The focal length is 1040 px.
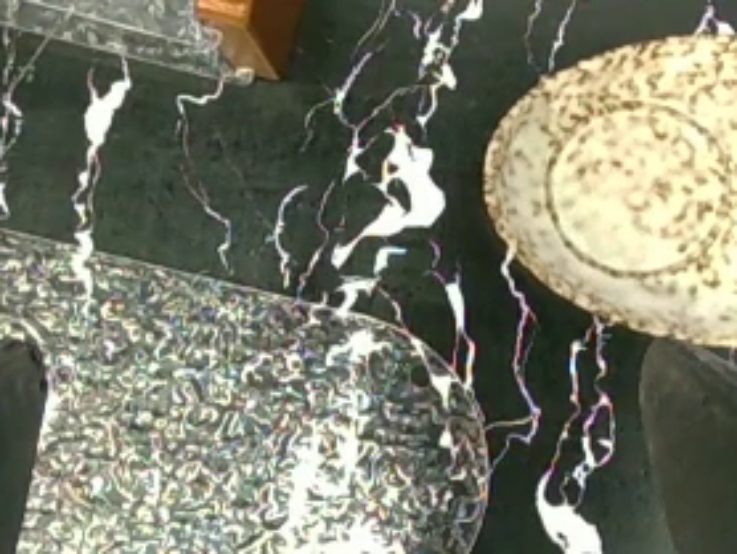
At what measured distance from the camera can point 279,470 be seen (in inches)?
15.57

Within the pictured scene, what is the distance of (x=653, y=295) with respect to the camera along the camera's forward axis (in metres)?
0.384

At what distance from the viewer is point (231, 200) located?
404mm

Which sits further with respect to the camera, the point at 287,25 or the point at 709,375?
the point at 287,25

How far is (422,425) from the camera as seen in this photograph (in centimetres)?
39.3

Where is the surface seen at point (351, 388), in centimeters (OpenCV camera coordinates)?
(-0.7, 4.2, 39.6)

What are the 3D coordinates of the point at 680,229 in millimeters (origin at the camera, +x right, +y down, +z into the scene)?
(116, -18, 386)

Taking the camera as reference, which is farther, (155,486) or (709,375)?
(155,486)

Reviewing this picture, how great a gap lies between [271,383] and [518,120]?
0.444ft

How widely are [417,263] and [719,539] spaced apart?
28.1 centimetres

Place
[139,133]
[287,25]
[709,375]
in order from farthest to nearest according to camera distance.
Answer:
[139,133] → [287,25] → [709,375]

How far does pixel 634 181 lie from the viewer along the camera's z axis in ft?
1.275

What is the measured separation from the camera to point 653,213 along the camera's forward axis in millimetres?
388

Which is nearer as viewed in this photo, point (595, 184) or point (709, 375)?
point (709, 375)

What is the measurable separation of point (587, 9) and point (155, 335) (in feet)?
0.687

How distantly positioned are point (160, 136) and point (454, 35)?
122 mm

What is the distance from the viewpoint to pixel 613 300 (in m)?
0.380

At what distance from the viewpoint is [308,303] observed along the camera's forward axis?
1.309 ft

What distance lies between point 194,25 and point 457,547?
210mm

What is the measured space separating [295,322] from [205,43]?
0.114 metres

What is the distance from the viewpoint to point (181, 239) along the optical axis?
405mm

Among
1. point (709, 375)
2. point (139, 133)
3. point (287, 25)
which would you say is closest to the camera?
point (709, 375)

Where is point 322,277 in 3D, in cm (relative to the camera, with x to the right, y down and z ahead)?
(-1.8, 0.0, 40.0)
